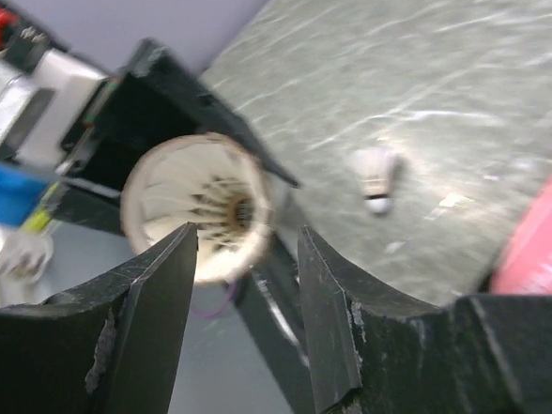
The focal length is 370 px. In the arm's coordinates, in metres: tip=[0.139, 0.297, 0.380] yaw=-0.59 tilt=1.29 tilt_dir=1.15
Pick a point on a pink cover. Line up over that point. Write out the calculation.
Pink cover: pixel (526, 270)
Going straight down, the gripper lands at: (265, 240)
Offset right in the image ≈ 0.117 m
Offset up in the image ≈ 0.018 m (measured parallel to the ground, though from here the point appears below the landing spot)
Image right, in the arm's axes = (cos(yaw), sin(yaw)) = (cos(-0.59), sin(-0.59)) = (0.831, -0.556)
Image up, in the arm's axes = (-sin(yaw), cos(yaw)) = (0.556, 0.831)
Move = offset right · image right + offset up · image up = 0.117 · (0.831, -0.556) + 0.018 · (0.556, 0.831) = (0.107, -0.050) m
Goal = tip + move = (0.139, 0.297) + (0.107, -0.050) = (0.246, 0.247) m
Length of the move = √(0.107² + (-0.050)²) = 0.118 m
Lined up before the move (within 0.02 m)? 0.118 ≥ 0.02, so no
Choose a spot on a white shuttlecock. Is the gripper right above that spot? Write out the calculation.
White shuttlecock: pixel (200, 179)
Going straight down, the gripper lands at: (265, 240)
Offset right in the image ≈ -0.028 m
Offset up in the image ≈ 0.031 m
Image right, in the arm's axes = (cos(yaw), sin(yaw)) = (cos(-0.59), sin(-0.59)) = (0.831, -0.556)
Image up, in the arm's axes = (-sin(yaw), cos(yaw)) = (0.556, 0.831)
Move = offset right · image right + offset up · image up = -0.028 · (0.831, -0.556) + 0.031 · (0.556, 0.831) = (-0.006, 0.041) m
Goal = tip + move = (0.139, 0.297) + (-0.006, 0.041) = (0.133, 0.338) m
Length of the move = √((-0.006)² + 0.041²) = 0.041 m
Lined up (within 0.02 m)? 0.041 ≥ 0.02, so no
